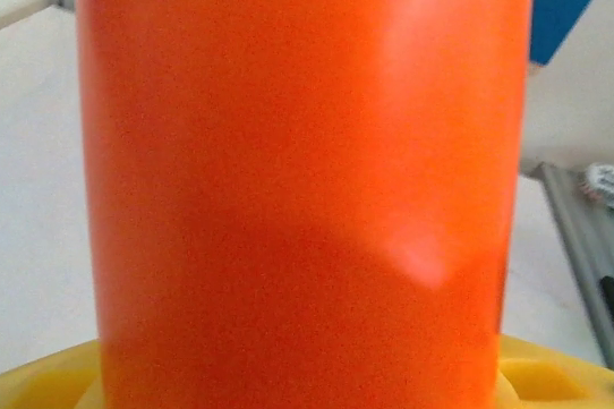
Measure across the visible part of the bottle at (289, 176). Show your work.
Real size ≈ 5.3 cm
Edges: (86, 176), (516, 176)
Apparent size = 516 - 86 = 430 px
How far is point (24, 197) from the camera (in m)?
0.356
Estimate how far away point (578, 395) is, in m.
0.062
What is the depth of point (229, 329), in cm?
4.9
